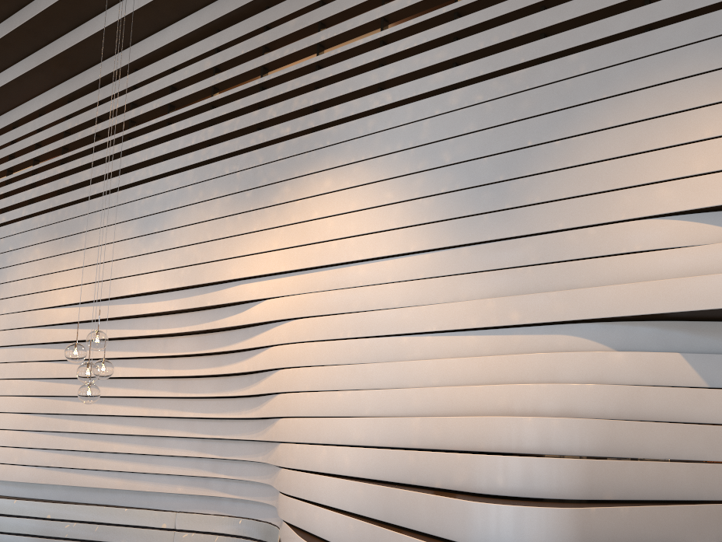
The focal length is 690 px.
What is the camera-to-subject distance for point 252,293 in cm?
532

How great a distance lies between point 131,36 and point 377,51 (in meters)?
2.99

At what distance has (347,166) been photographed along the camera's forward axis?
500cm

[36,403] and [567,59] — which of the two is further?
[36,403]

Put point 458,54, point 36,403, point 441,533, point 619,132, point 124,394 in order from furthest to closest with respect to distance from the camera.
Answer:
point 36,403 > point 124,394 > point 458,54 > point 619,132 > point 441,533

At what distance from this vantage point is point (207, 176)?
588cm

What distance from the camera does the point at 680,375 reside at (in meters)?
3.43

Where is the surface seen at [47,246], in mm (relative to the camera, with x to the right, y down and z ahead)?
(-3283, -252, 7167)

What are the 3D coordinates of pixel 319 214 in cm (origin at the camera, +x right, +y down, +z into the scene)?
(-30, -41, 505)

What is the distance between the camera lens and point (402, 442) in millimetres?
3729

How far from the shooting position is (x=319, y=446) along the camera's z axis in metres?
4.29

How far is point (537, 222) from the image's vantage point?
13.3 feet

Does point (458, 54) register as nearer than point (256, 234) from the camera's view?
Yes

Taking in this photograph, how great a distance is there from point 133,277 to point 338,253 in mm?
2333

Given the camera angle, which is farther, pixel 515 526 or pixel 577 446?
pixel 577 446

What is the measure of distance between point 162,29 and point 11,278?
316 centimetres

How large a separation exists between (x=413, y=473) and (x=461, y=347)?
101cm

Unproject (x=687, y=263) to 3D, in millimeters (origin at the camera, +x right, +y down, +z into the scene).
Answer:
(1649, -33, 3549)

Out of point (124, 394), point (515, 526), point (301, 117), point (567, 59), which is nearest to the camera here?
point (515, 526)

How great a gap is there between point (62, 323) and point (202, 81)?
2741mm

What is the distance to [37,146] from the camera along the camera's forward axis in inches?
313

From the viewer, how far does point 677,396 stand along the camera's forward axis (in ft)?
11.0

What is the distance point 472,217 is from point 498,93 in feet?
2.55
